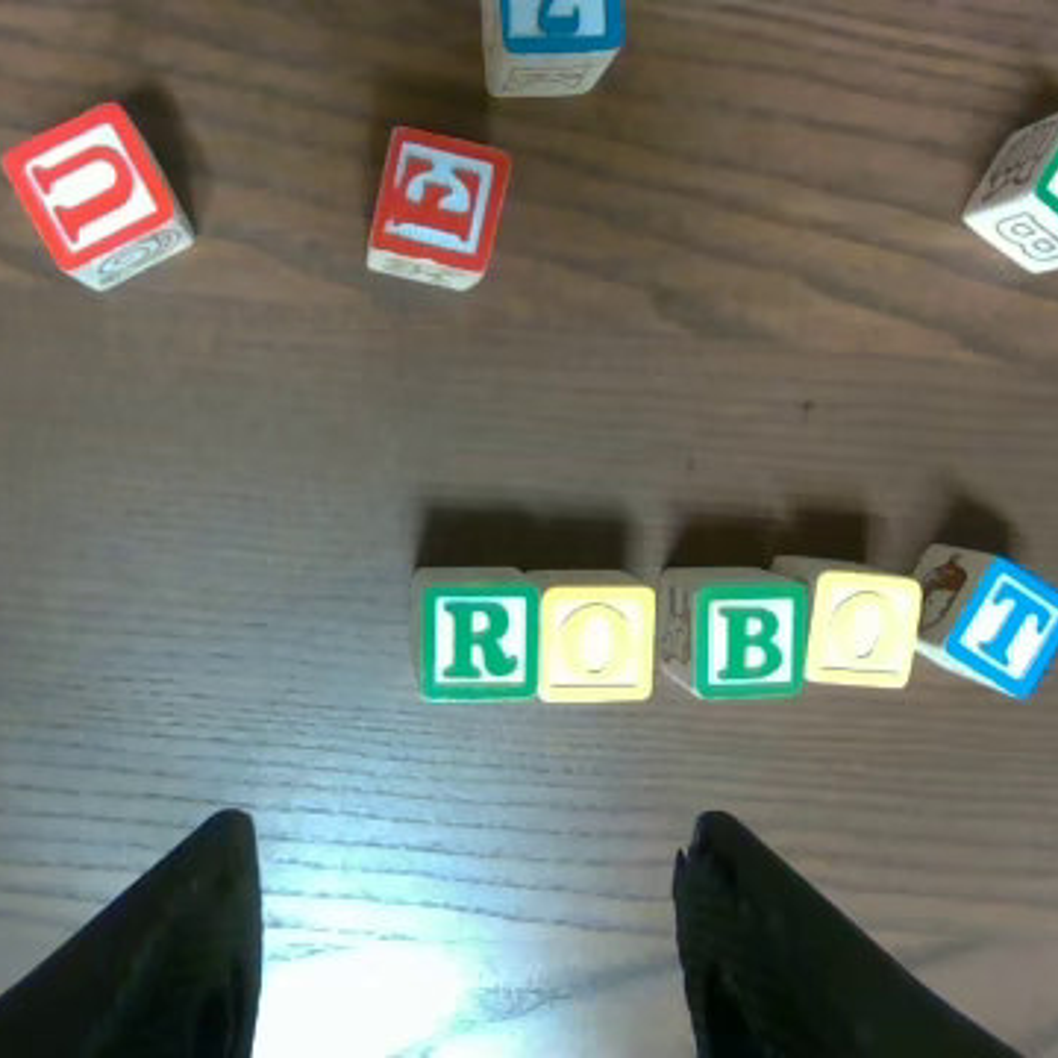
Prompt: For my lab report, what is the width of the red-lettered cube near (86, 174)?
Response: 3.1 centimeters

Prompt: Say the depth of the green-framed cube near (477, 603).
Response: 24.0 centimeters

Prompt: Tell me how far into the scene the red-lettered cube near (86, 174) sits, measured from the camera.
Response: 21.8 centimeters

